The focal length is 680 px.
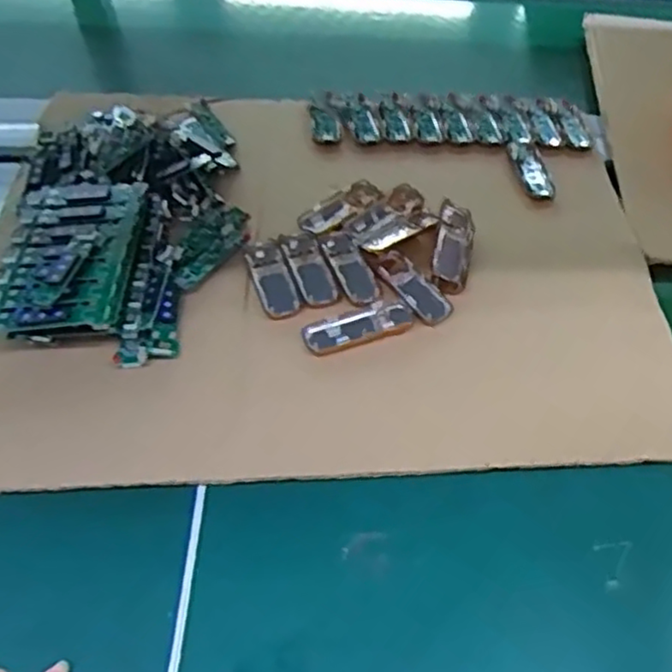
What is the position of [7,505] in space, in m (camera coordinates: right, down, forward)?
(-0.194, 0.105, 0.454)

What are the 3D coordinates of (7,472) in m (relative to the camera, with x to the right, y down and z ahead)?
(-0.199, 0.087, 0.466)

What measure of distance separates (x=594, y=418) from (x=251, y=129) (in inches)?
17.28

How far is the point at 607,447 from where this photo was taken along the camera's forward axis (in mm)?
440

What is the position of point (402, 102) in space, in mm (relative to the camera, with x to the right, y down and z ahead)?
(73, -237, 711)

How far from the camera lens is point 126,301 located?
1.746 feet

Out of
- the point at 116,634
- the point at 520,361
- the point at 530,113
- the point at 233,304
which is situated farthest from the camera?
the point at 530,113

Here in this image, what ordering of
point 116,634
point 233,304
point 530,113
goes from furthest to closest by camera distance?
point 530,113 > point 233,304 > point 116,634

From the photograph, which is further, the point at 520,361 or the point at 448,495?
the point at 520,361

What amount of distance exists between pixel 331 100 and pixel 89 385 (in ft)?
1.220

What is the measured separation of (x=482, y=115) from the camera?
694mm

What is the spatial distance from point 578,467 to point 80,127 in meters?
0.514

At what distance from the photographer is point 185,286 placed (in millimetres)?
553

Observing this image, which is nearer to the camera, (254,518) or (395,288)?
(254,518)

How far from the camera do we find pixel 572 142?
66.8 cm

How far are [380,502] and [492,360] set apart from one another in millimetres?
133

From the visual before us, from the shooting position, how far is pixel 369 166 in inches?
26.21

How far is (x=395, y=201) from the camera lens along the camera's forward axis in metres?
0.613

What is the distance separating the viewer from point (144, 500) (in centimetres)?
44.4

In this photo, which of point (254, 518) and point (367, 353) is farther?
point (367, 353)

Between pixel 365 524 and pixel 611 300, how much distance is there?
10.63 inches

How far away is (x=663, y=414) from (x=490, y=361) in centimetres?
13.0

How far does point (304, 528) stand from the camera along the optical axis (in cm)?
42.7
